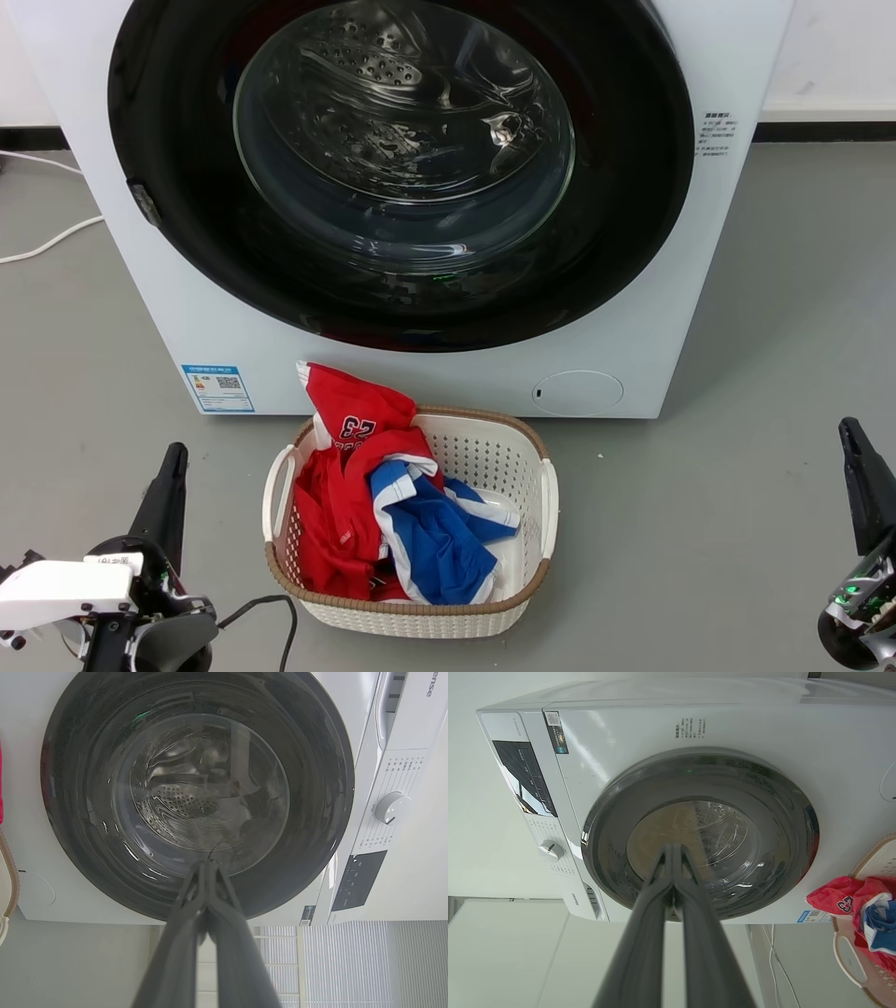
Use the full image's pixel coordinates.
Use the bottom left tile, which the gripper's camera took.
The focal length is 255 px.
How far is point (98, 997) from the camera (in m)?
0.984
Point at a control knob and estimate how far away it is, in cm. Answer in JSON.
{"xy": [391, 807], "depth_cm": 43.6}
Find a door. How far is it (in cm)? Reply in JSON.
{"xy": [198, 790], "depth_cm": 46.8}
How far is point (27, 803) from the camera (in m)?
0.447
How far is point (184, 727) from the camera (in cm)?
39.5
